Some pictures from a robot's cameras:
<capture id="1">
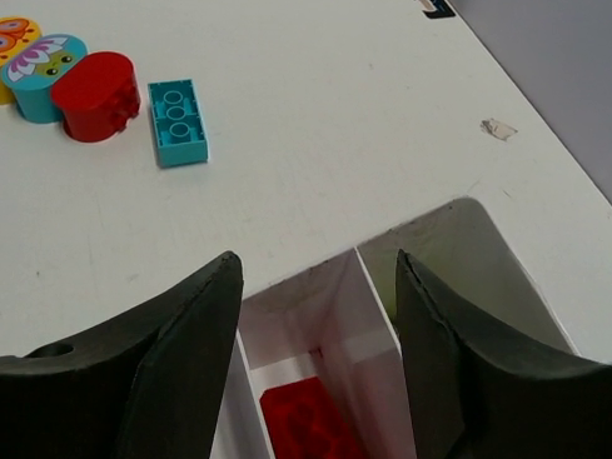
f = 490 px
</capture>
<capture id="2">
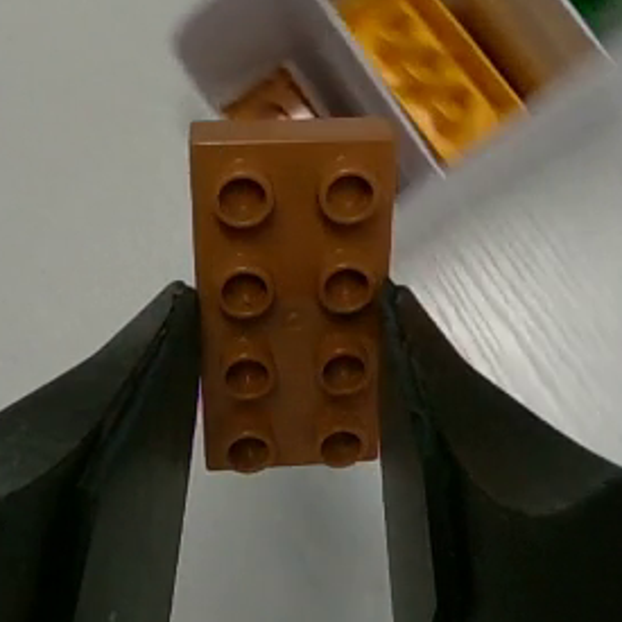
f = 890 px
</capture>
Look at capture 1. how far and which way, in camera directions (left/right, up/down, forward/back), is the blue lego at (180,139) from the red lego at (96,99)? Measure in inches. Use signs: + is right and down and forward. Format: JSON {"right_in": 2.1, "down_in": 1.0, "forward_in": 0.3}
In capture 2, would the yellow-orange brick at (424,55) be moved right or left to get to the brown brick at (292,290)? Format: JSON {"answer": "left"}
